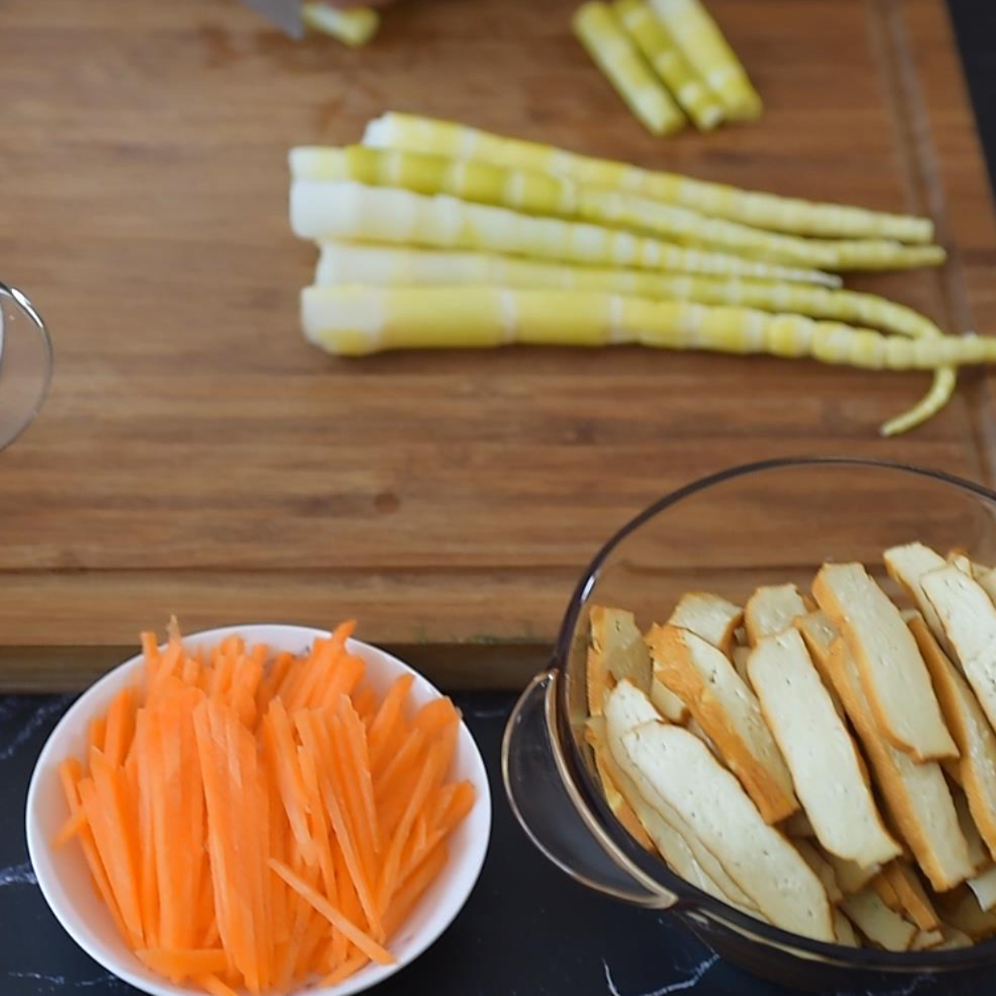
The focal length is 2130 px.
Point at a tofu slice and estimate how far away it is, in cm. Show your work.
Position in the image: (905, 787)
Edge pixels: (833, 645), (958, 882)
Size in pixels = sqrt((958 - 833)^2 + (882 - 645)^2) = 268 px
Physical size: about 7.9 cm
Distance = focal length * physical size / size in pixels = 2130 * 7.9 / 268 = 62.8 cm
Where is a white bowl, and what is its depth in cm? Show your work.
Position in the image: (94, 913)
Edge pixels: (27, 833), (486, 817)
Size in pixels = sqrt((486 - 27)^2 + (833 - 817)^2) = 459 px
Physical size: about 14.2 cm
Distance = focal length * physical size / size in pixels = 2130 * 14.2 / 459 = 65.9 cm
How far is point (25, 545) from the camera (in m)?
0.74
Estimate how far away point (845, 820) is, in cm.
62.0
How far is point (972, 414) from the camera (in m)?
0.83
